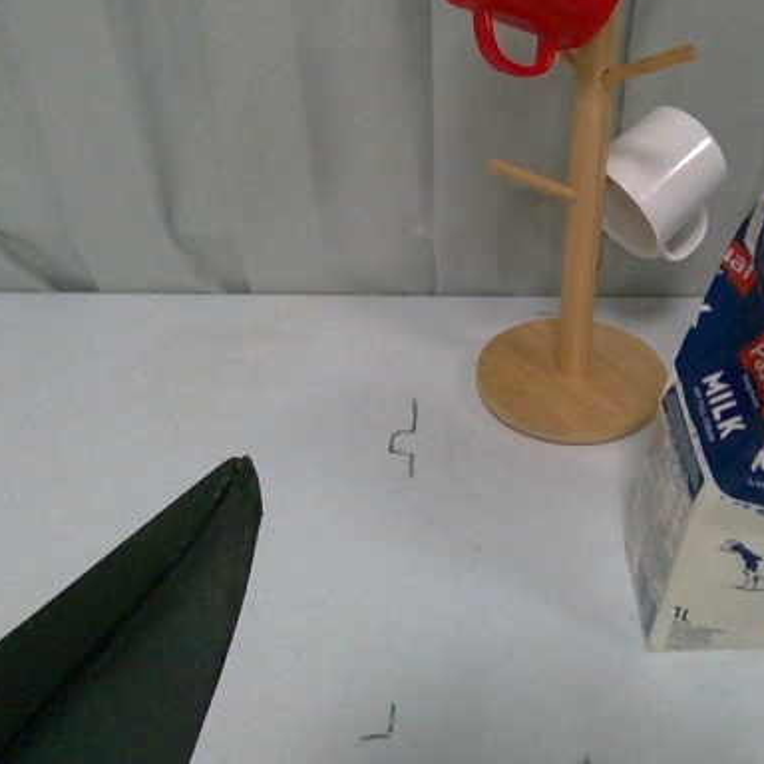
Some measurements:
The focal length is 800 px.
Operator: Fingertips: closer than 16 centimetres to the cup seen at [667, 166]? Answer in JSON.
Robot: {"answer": false}
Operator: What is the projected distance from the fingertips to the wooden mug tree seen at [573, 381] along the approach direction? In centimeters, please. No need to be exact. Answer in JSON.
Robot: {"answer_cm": 35}
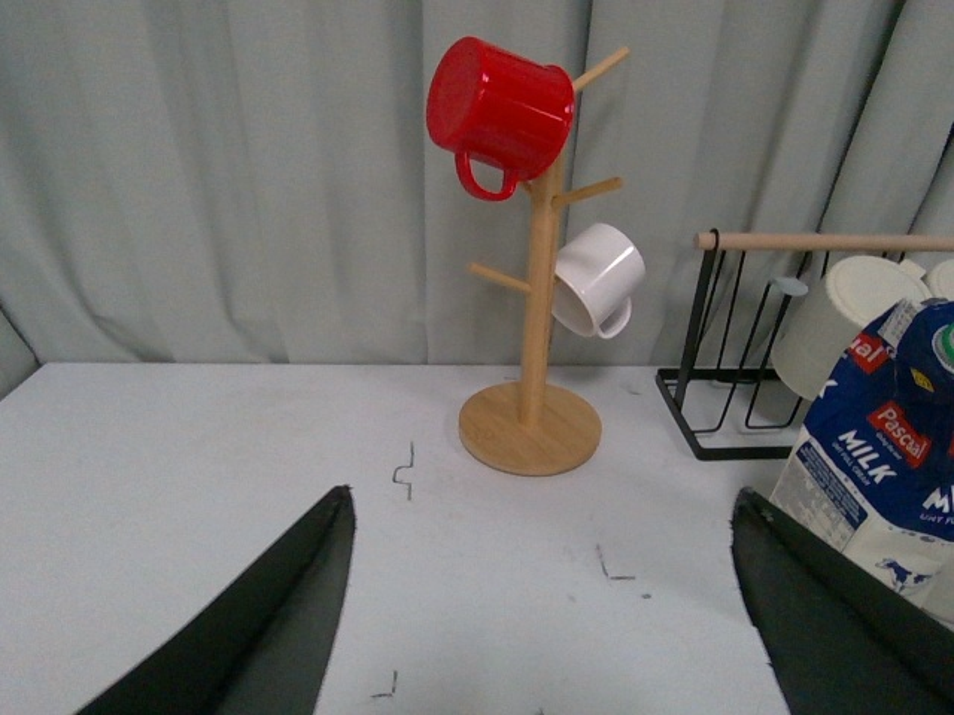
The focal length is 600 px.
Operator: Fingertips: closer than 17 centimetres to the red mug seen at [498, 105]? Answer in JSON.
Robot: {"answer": false}
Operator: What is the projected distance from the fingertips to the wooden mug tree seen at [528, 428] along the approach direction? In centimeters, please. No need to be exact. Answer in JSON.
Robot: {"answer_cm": 35}
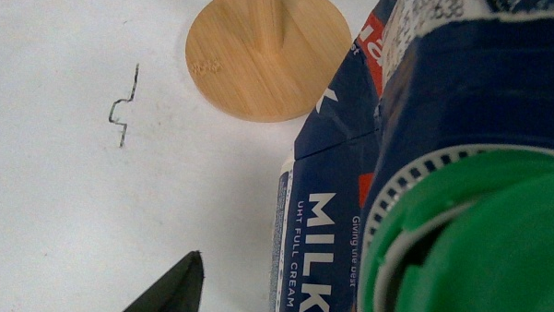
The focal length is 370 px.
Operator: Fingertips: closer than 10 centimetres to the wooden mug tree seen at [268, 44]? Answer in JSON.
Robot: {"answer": false}
